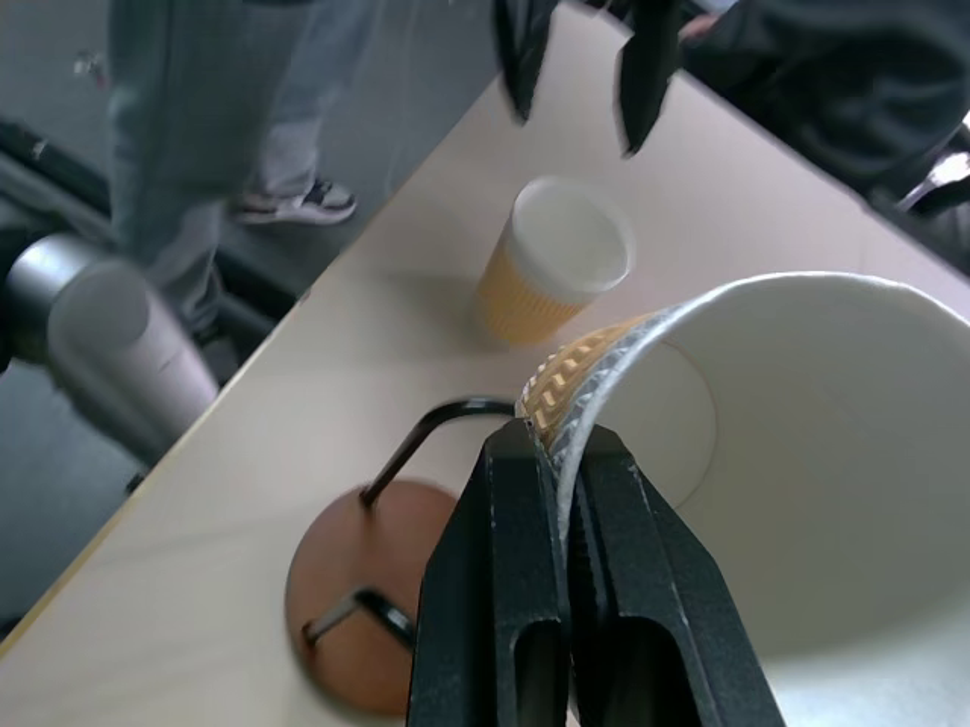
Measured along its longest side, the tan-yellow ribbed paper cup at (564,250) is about 96 mm.
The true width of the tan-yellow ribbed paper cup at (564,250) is 63 mm.
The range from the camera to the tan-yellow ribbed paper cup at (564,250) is 322 mm.
